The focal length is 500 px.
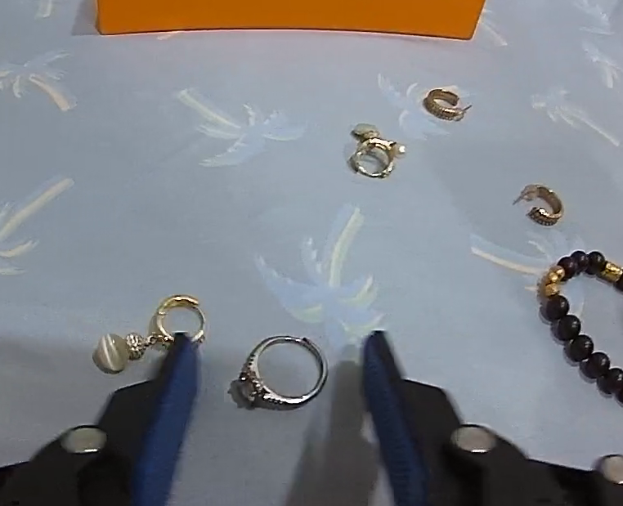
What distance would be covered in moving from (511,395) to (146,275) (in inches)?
4.45

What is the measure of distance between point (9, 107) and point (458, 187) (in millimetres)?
187

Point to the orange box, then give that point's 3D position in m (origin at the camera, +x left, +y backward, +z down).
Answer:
(290, 15), at (0.009, -0.231, -0.119)

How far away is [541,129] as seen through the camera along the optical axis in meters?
0.22

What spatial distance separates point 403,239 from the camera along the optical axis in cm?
16.5

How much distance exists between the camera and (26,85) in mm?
187

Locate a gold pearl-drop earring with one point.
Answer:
(153, 336)

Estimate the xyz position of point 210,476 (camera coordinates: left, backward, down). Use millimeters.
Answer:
(23, -111, 54)

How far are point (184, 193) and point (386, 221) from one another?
2.70 inches

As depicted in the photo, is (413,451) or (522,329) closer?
(413,451)

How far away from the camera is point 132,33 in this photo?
219 millimetres

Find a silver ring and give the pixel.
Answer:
[253,391]

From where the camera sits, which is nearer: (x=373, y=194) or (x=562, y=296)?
(x=562, y=296)

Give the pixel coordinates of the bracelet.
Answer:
(576,336)

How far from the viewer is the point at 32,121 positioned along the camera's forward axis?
173 millimetres

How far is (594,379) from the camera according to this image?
14.2 centimetres

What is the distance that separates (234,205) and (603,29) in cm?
34.8

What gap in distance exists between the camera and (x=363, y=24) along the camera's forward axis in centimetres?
24.4

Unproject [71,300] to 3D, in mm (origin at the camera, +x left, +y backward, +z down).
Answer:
(69, -132, 15)

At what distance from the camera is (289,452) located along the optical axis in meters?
0.12

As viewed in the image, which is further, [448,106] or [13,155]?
[448,106]
